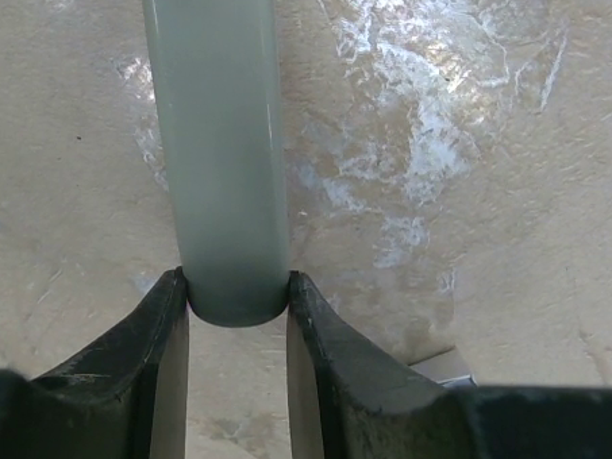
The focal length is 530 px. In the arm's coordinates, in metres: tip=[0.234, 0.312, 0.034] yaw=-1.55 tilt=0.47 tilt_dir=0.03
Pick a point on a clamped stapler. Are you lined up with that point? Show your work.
Clamped stapler: at (211, 92)
Spot straight below the gripper: (239, 284)
Gap right in the image ≈ -0.005 m
Gap up in the image ≈ 0.056 m
Image right, in the arm's axes = (cos(yaw), sin(yaw)) = (cos(-1.55), sin(-1.55)) = (0.021, -1.000)
Image up, in the arm's axes = (-sin(yaw), cos(yaw)) = (1.000, 0.021)
Move = gap right * image right + gap up * image up = -0.005 * (0.021, -1.000) + 0.056 * (1.000, 0.021) = (0.056, 0.006) m
Goal = tip + move = (0.234, 0.312) + (0.056, 0.006) = (0.290, 0.318) m
Distance to move = sqrt(0.056^2 + 0.006^2) = 0.056 m
Lined up (within 0.02 m)? 0.056 >= 0.02, so no
